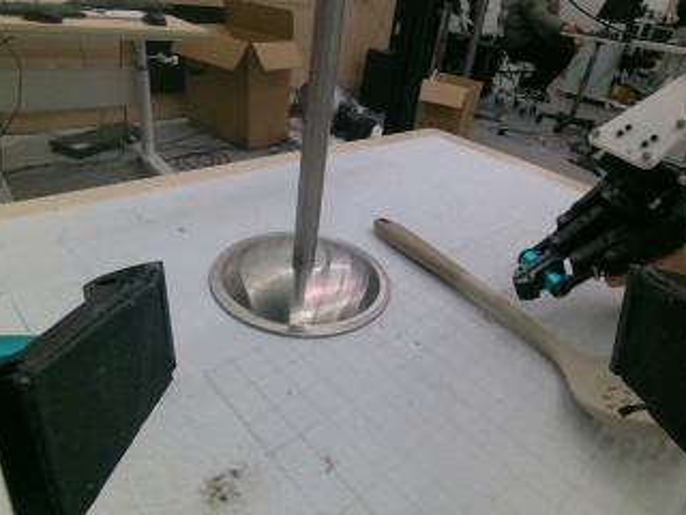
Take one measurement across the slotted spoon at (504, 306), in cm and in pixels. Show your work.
Real size ~ 23.0 cm
Edge pixels: (425, 240), (650, 430)
Apparent size = sqrt((650 - 425)**2 + (430 - 240)**2) = 294 px
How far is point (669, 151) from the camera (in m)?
0.289
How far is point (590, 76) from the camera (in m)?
3.784
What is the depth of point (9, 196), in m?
1.583
